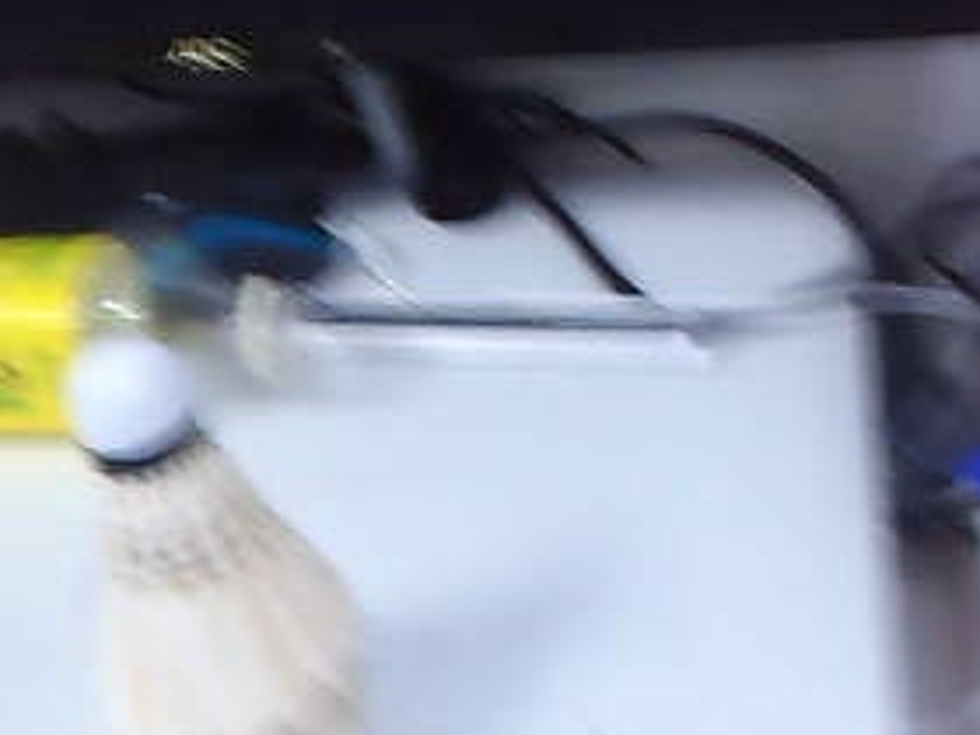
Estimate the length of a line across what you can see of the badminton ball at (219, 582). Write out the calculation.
Physical size ~ 5.3 cm
Edge pixels: (107, 593), (334, 572)
Apparent size = sqrt((334 - 107)**2 + (593 - 572)**2) = 228 px
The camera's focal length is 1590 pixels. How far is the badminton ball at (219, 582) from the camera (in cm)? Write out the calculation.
Depth = focal length * physical size / apparent size = 1590 * 5.3 / 228 = 37.0 cm
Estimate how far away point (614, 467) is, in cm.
46.6
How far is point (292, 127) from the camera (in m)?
0.65
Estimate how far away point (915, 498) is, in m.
0.46
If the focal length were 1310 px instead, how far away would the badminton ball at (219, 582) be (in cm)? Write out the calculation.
Depth = focal length * physical size / apparent size = 1310 * 5.3 / 228 = 30.5 cm
